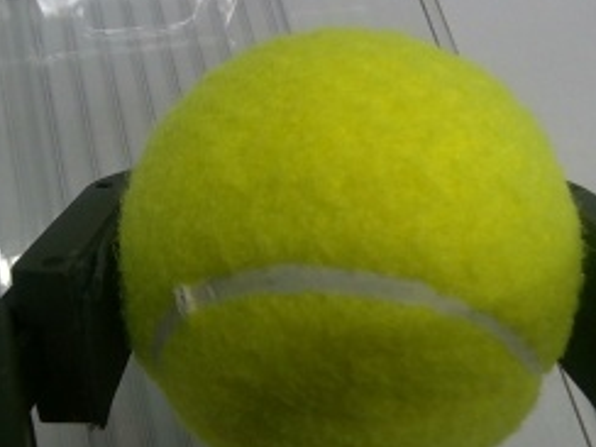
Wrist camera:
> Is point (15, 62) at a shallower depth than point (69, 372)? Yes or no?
no
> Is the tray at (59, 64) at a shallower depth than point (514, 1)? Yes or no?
yes
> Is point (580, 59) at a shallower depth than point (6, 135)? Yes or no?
no
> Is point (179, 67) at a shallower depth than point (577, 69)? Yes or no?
yes
